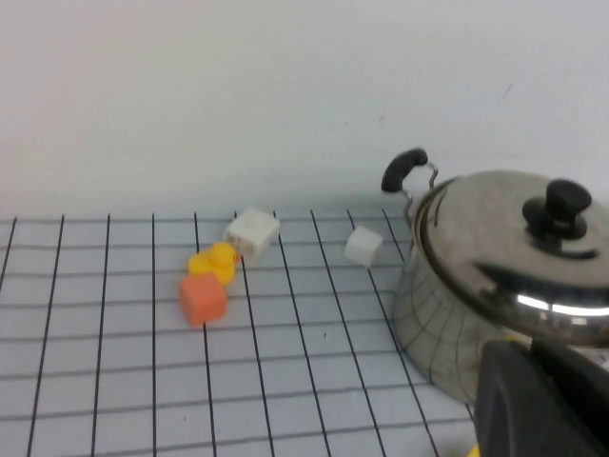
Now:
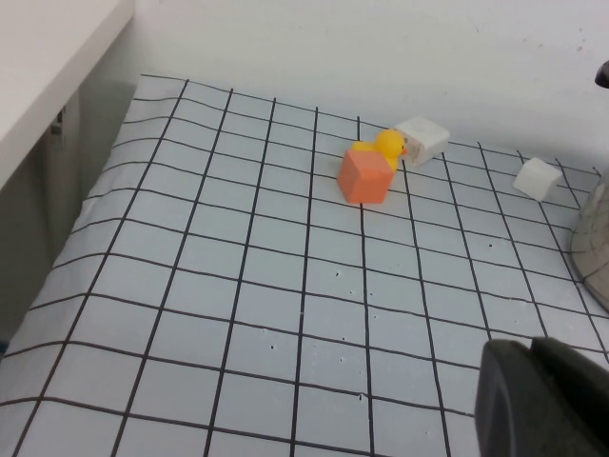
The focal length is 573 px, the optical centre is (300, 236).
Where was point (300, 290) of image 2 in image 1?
[151, 449]
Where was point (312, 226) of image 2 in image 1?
[158, 367]
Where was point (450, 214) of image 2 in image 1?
[288, 309]
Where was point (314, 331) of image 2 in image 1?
out of view
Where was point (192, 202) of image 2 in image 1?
[36, 378]
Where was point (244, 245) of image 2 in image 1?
[92, 413]
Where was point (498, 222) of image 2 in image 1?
[331, 304]
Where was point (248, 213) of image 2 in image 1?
[94, 373]
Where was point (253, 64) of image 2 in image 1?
[79, 189]
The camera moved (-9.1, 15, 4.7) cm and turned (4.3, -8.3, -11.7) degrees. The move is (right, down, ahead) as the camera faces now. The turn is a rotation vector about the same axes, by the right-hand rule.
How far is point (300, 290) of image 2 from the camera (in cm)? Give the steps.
Same point in image 1: (151, 449)
Lens distortion: small
Corrected for the turn = (151, 449) rotated by (-4.3, 8.3, 11.7) degrees = (190, 465)
Parallax in y = 465 − 290 = 175 px
Pixels from centre = 465 − 236 = 229 px
Depth = (focal length × move down − pixels from centre × move ahead) / parallax = (573 × 15 − 229 × 4.7) / 175 = (8595 − 1076.3) / 175 = 7518.7 / 175 = 43.0 cm
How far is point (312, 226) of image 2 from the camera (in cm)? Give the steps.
Same point in image 1: (158, 367)
Lens distortion: small
Corrected for the turn = (158, 367) rotated by (-4.3, 8.3, 11.7) degrees = (214, 385)
Parallax in y = 385 − 226 = 159 px
Pixels from centre = 385 − 236 = 149 px
Depth = (focal length × move down − pixels from centre × move ahead) / parallax = (573 × 15 − 149 × 4.7) / 159 = (8595 − 700.3) / 159 = 7894.7 / 159 = 49.7 cm
